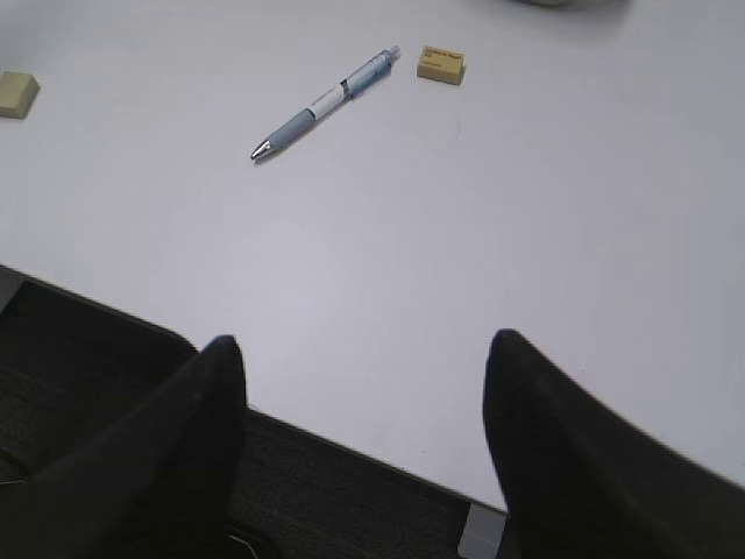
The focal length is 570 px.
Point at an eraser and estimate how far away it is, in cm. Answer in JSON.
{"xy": [19, 87], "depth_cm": 40.5}
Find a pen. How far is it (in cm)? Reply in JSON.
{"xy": [376, 69], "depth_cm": 42.5}
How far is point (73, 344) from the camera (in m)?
1.05
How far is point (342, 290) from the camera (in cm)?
35.0
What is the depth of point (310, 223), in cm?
37.2
